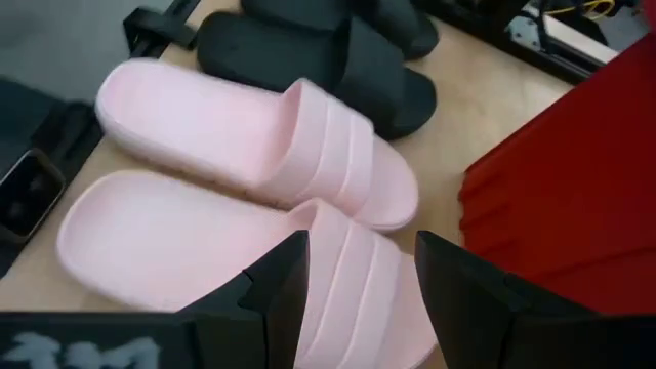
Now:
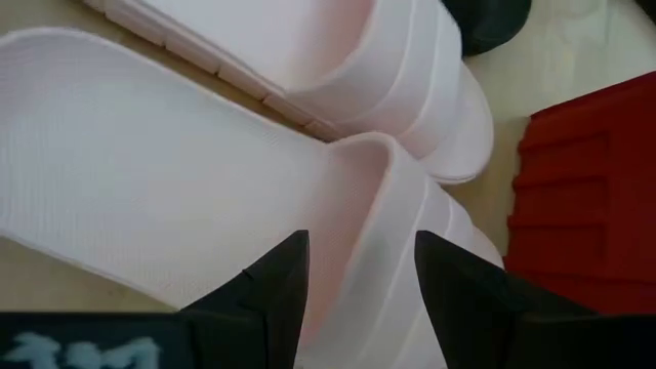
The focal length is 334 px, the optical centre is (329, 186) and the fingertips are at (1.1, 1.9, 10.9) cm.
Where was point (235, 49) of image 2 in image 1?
[222, 164]
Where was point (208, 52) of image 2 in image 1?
[207, 170]
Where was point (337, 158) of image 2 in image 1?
[296, 221]
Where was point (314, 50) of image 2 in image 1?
[270, 155]
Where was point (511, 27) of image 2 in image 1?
[426, 110]
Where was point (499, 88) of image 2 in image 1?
[431, 157]
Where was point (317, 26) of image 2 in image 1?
[271, 140]
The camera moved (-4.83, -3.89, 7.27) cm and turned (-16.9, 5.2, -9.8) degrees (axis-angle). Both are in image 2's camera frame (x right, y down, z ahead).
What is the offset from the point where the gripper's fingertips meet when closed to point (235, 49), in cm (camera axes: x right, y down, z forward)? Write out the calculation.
Match in image 1: (222, 164)
Lens distortion: small
With the camera's turn undone = (222, 164) rotated by (16.9, -5.2, 9.8) degrees = (193, 34)
Disparity in x = 193 - 235 = -42 px
Pixels from centre = 193 - 329 = -136 px
Depth = (focal length * move right - pixels from centre * move ahead) / disparity = (334 * (-4.83) - (-136) * 7.27) / (-42) = (-1613.22 - (-988.72)) / (-42) = -624.5 / (-42) = 14.9 cm
Right of the camera = (x - centre x) * depth / focal length = (235 - 329) * 14.9 / 334 = -4.2 cm
Down from the camera = (y - centre y) * depth / focal length = (49 - 186) * 14.9 / 334 = -6.1 cm
From the fingertips = (right, down, depth) - fingertips = (-4.2, -6.1, 14.9) - (1.1, 1.9, 10.9) = (-5.3, -8.0, 4.0) cm
Between the fingers? no
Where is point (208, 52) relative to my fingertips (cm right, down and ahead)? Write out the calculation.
Match in image 1: (207, 170)
Lens distortion: small
With the camera's turn undone = (207, 170) rotated by (16.9, -5.2, 9.8) degrees = (175, 38)
Disparity in x = 175 - 208 = -33 px
Pixels from centre = 175 - 329 = -154 px
Depth = (focal length * move right - pixels from centre * move ahead) / disparity = (334 * (-4.83) - (-154) * 7.27) / (-33) = (-1613.22 - (-1119.58)) / (-33) = -493.64 / (-33) = 15.0 cm
Right of the camera = (x - centre x) * depth / focal length = (208 - 329) * 15.0 / 334 = -5.4 cm
Down from the camera = (y - centre y) * depth / focal length = (52 - 186) * 15.0 / 334 = -6.0 cm
From the fingertips = (right, down, depth) - fingertips = (-5.4, -6.0, 15.0) - (1.1, 1.9, 10.9) = (-6.5, -7.9, 4.1) cm
Between the fingers? no
